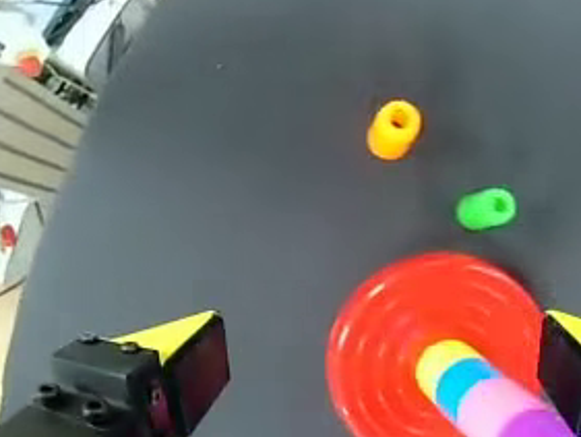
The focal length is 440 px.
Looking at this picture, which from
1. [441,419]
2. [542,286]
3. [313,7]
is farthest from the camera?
[313,7]

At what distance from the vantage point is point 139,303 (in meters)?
0.335

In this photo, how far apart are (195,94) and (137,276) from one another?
0.499ft

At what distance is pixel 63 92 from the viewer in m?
0.945

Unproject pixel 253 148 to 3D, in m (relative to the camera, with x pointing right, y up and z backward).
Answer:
(-0.030, 0.053, -0.336)

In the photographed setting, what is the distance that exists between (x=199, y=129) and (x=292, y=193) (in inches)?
3.59

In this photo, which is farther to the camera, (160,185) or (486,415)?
(160,185)

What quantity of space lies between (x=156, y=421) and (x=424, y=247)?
275mm

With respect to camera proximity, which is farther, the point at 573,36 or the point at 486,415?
the point at 573,36

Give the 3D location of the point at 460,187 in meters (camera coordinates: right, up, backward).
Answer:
(0.131, 0.023, -0.322)

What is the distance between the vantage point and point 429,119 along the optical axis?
0.327m

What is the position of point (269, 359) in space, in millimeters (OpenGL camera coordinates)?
(-19, -107, -325)

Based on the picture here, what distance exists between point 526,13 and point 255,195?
0.293m

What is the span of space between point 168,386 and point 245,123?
10.81 inches

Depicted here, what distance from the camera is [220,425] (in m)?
0.325

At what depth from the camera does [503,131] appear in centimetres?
32.2

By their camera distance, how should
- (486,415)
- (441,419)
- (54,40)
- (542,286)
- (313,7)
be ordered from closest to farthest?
(486,415), (441,419), (542,286), (313,7), (54,40)

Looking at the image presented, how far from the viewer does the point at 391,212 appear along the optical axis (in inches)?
12.80

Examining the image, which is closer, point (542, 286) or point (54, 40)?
point (542, 286)

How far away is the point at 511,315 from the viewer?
0.291m

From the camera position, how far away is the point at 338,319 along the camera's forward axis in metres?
0.319

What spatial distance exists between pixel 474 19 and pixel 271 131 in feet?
0.666

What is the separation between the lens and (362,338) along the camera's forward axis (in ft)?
0.979
